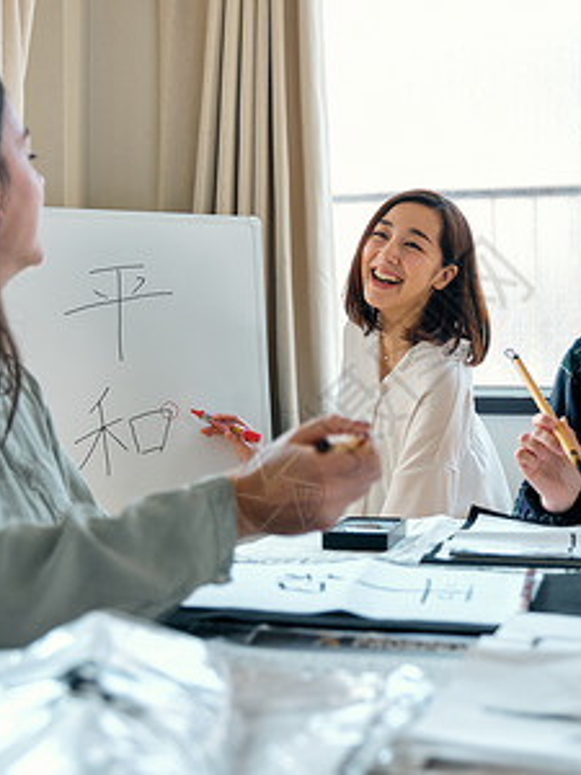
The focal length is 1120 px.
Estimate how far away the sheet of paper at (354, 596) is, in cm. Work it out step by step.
Endpoints: (204, 587), (524, 602)
Real size ≈ 28.9 cm
Size in pixels = √((524 - 204)² + (602 - 587)²) = 320 px
Distance from the camera = focal length · real size / size in pixels = 1120 · 28.9 / 320 = 101.2 cm
